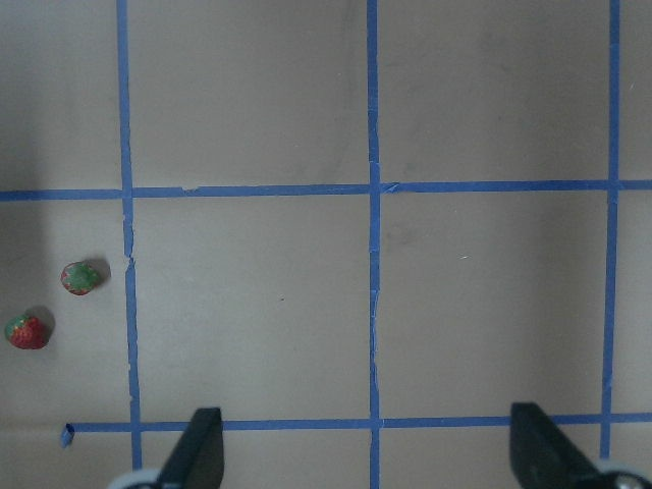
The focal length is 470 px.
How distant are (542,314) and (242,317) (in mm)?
301

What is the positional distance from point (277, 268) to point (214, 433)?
0.34 meters

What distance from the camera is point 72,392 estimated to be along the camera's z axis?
48.0cm

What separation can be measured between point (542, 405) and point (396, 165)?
288mm

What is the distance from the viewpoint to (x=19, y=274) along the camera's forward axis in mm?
470

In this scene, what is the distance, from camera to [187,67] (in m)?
0.46

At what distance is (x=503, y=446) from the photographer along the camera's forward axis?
0.49 meters

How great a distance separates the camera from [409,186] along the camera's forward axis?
1.526 ft

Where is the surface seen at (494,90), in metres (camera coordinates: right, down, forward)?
(0.162, -0.151, 0.458)

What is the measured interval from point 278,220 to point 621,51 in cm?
37.1

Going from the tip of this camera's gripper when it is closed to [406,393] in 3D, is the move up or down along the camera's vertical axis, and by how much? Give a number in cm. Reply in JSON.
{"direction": "down", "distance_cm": 9.3}

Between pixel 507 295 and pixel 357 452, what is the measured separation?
0.22 meters

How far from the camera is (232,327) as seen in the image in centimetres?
47.5

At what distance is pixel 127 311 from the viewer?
47.3cm

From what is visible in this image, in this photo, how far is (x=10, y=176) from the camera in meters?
0.46

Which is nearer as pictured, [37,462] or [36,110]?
[36,110]

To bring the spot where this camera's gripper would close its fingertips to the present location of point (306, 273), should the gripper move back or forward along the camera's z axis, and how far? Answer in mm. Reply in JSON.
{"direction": "forward", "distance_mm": 311}

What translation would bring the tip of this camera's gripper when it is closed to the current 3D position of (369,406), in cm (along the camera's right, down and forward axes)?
(3.0, 10.7, 32.3)

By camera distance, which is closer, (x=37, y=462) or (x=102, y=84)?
(x=102, y=84)

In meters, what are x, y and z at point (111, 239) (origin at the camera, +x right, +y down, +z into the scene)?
(-0.213, -0.006, 0.467)

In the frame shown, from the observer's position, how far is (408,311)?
0.47 meters

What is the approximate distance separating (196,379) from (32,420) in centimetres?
17.5

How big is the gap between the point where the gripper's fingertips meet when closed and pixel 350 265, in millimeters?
313

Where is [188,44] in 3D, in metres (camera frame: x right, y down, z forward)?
(-0.133, -0.193, 0.453)
